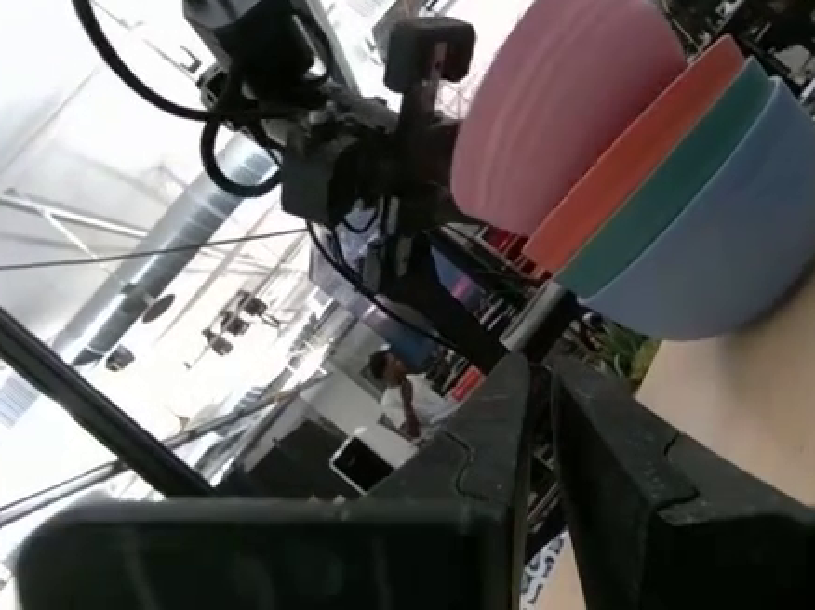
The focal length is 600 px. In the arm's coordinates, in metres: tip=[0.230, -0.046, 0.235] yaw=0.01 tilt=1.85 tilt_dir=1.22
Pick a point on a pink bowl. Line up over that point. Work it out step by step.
Pink bowl: at (587, 60)
Spot straight below the gripper: below the image
Error right in the image ≈ 0.125 m
Error up in the image ≈ 0.153 m
Image right, in the arm's axes = (cos(yaw), sin(yaw)) = (cos(0.01), sin(0.01)) = (1.000, 0.010)
Image up, in the arm's axes = (-sin(yaw), cos(yaw)) = (-0.010, 1.000)
Move = error right × image right + error up × image up = 0.125 × (1.000, 0.010) + 0.153 × (-0.010, 1.000) = (0.123, 0.154) m
Target = tip + move = (0.230, -0.046) + (0.123, 0.154) = (0.353, 0.108) m
Length of the move = √(0.123² + 0.154²) = 0.197 m
Lined up before the move (within 0.02 m)? 0.197 ≥ 0.02, so no
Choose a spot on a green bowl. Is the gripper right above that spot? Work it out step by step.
Green bowl: at (678, 179)
Spot straight below the gripper: below the image
Error right in the image ≈ 0.103 m
Error up in the image ≈ 0.145 m
Image right, in the arm's axes = (cos(yaw), sin(yaw)) = (cos(0.01), sin(0.01)) = (1.000, 0.010)
Image up, in the arm's axes = (-sin(yaw), cos(yaw)) = (-0.010, 1.000)
Move = error right × image right + error up × image up = 0.103 × (1.000, 0.010) + 0.145 × (-0.010, 1.000) = (0.102, 0.146) m
Target = tip + move = (0.230, -0.046) + (0.102, 0.146) = (0.332, 0.100) m
Length of the move = √(0.102² + 0.146²) = 0.178 m
Lined up (within 0.02 m)? 0.178 ≥ 0.02, so no
